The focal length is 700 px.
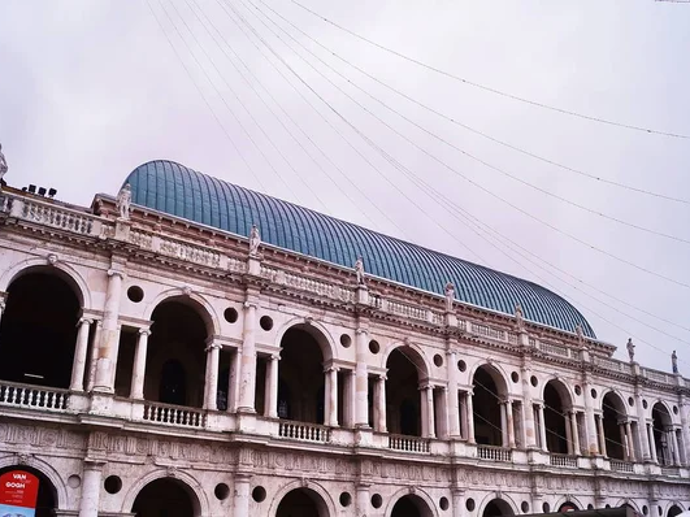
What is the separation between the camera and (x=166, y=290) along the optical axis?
95.3ft

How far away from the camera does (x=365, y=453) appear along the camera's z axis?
31713 millimetres

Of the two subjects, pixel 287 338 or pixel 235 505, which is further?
pixel 287 338

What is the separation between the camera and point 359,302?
34.3 m

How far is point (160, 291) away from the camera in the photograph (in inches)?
1136

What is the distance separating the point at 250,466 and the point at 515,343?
19027 mm

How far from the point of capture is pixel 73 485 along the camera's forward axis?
2470 centimetres

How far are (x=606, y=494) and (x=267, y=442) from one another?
24.3 m

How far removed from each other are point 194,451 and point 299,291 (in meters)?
8.65

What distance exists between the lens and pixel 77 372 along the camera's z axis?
26.0 metres

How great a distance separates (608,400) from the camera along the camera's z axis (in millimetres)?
47509

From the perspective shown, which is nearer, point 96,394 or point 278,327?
point 96,394

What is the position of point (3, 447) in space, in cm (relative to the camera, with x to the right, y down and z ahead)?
(-1151, 637, 2373)

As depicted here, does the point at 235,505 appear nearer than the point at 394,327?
Yes

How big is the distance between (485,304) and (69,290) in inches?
1148

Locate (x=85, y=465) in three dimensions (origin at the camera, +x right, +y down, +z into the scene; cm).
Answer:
(-920, 734, 2492)

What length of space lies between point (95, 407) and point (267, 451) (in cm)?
743

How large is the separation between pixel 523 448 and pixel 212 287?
66.7 feet

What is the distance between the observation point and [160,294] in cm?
2883

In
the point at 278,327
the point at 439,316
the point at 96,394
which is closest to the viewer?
the point at 96,394

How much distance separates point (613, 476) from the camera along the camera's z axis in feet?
141

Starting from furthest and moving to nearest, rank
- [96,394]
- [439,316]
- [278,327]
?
[439,316] > [278,327] > [96,394]

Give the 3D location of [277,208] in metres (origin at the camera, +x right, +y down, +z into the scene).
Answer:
(-3.98, -2.95, 41.43)
